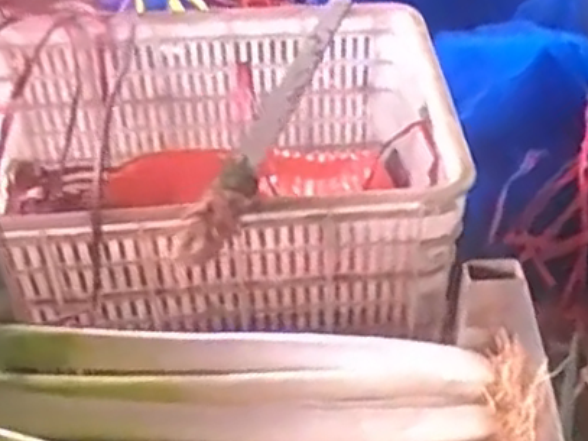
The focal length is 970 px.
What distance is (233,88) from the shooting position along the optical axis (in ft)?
3.587

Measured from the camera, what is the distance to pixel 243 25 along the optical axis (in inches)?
40.81

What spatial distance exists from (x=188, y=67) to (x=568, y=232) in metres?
0.486

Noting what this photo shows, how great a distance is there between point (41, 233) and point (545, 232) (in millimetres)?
613

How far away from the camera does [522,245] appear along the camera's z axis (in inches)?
45.36

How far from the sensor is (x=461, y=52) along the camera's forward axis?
1315 mm

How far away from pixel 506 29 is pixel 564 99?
13.8 cm

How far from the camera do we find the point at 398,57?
42.81 inches

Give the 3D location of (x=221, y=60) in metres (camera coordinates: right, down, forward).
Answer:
(-0.078, -0.175, 1.071)

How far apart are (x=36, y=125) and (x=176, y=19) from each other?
18.9cm

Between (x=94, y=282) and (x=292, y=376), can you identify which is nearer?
(x=292, y=376)

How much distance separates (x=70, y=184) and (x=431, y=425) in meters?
0.599

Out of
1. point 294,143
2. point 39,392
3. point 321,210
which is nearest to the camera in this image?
point 39,392

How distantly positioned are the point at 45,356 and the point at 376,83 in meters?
0.578

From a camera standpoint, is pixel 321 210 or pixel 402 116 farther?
pixel 402 116

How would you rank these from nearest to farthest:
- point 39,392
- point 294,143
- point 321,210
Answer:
1. point 39,392
2. point 321,210
3. point 294,143

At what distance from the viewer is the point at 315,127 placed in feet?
3.842

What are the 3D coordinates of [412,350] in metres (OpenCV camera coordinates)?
(0.087, 0.096, 0.709)

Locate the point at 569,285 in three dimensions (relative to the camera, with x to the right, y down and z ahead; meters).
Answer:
(0.329, 0.077, 1.134)

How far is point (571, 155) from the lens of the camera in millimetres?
1208

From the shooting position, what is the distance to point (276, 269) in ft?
2.950

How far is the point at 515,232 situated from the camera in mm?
1148

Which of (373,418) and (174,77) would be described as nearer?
(373,418)
